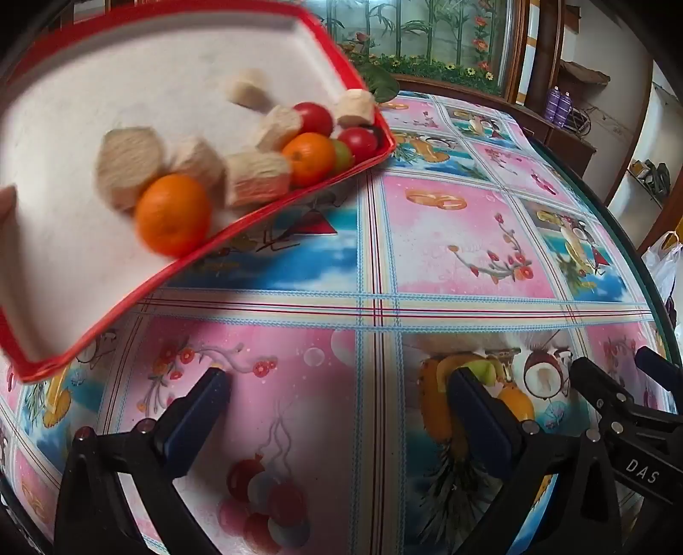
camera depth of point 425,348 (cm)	12.1
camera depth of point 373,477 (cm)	8.7
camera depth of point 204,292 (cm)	14.1
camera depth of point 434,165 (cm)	23.3
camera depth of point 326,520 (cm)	7.5
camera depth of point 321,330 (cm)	12.8
